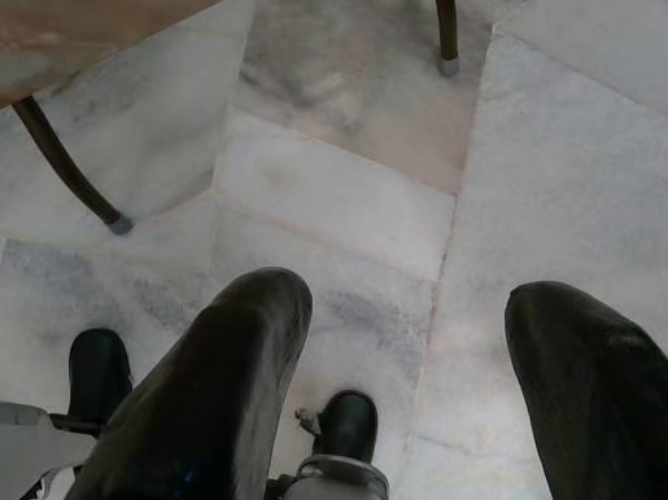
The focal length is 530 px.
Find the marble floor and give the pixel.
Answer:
(597,153)

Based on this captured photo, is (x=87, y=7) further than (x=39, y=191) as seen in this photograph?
No

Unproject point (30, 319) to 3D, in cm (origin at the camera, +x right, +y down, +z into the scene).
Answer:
(-38.2, 8.8, 67.3)

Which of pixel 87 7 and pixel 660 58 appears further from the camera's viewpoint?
pixel 660 58

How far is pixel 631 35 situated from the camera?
0.67m

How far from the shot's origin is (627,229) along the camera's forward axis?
2.096 ft

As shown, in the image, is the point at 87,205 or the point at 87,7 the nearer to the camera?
the point at 87,7

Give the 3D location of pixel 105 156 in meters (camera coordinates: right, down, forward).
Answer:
(-0.294, -0.121, 0.691)

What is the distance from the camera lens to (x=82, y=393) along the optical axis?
0.62 m

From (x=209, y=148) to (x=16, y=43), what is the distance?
29.6 centimetres

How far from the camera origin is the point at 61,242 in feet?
2.24

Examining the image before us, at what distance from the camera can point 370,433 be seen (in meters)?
0.61

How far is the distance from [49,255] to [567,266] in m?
0.66

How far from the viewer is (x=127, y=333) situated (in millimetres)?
661

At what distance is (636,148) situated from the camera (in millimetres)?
651

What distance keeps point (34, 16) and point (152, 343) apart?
1.291 feet

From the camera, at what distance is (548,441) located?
0.262ft

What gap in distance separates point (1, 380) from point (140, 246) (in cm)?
23.8
